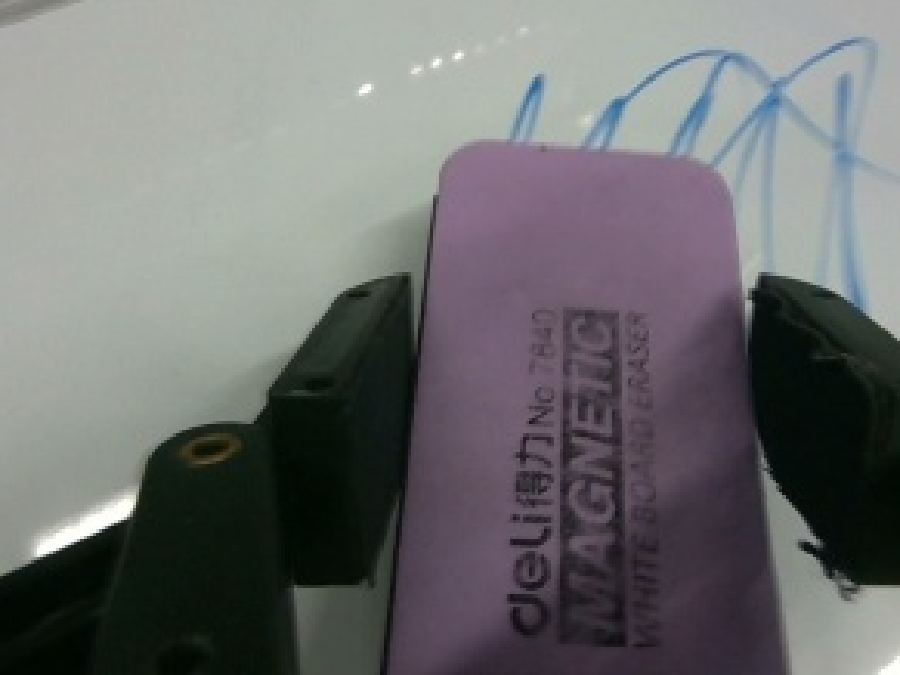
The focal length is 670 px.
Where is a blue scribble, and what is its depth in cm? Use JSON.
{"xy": [743, 156], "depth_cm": 15.5}
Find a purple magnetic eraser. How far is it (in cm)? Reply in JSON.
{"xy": [586, 546], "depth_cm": 7.7}
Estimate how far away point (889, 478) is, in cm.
6.7
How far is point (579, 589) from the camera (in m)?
0.075
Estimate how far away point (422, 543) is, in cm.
7.7
